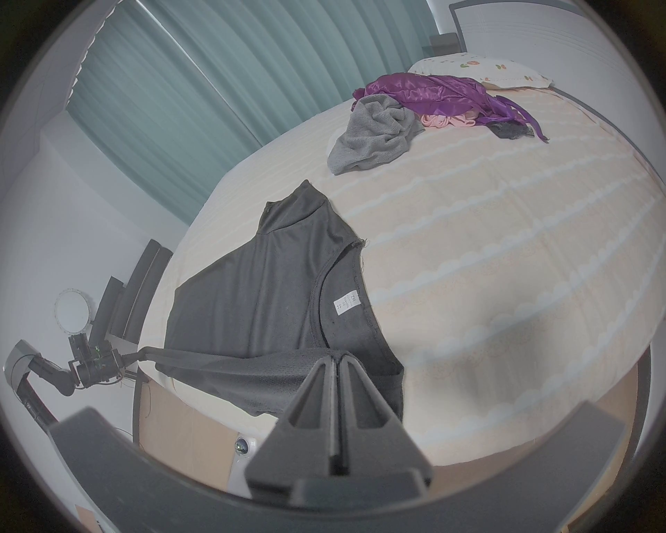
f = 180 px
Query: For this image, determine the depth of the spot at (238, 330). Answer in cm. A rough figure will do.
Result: 28 cm
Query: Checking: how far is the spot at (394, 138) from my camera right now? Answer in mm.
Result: 295 mm
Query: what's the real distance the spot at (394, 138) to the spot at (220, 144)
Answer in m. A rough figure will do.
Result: 1.83 m
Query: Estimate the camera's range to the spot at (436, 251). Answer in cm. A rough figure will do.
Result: 20 cm
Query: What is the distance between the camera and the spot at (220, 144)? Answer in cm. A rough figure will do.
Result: 134 cm
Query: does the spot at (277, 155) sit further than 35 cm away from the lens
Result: yes
